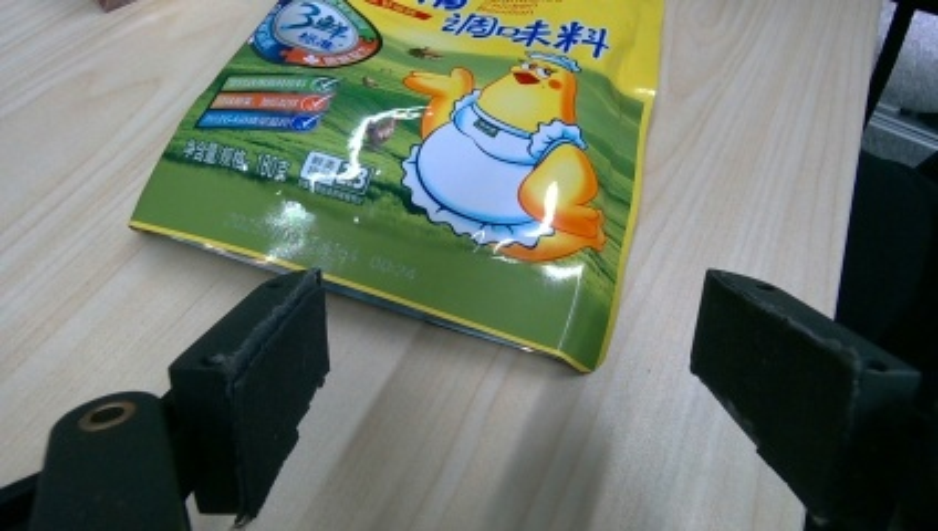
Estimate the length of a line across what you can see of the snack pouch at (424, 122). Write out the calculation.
True size ≈ 13.8 cm
Edge pixels: (231, 60), (638, 191)
Size in pixels = √((638 - 231)² + (191 - 60)²) = 428 px
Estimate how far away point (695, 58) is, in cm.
19.8
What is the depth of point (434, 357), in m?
0.131
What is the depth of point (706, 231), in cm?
15.7
